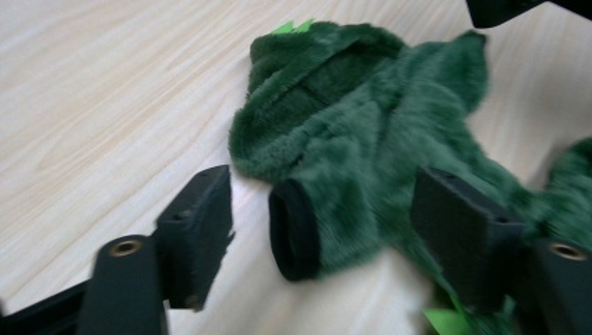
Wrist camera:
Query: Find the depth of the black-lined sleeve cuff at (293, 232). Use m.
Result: 0.137 m
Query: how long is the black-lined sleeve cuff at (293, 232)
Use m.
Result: 0.047 m
